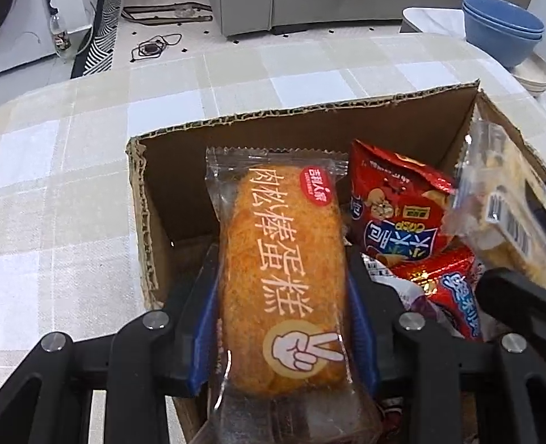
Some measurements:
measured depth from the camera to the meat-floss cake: 103 mm
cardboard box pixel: <306, 126>
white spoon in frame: N
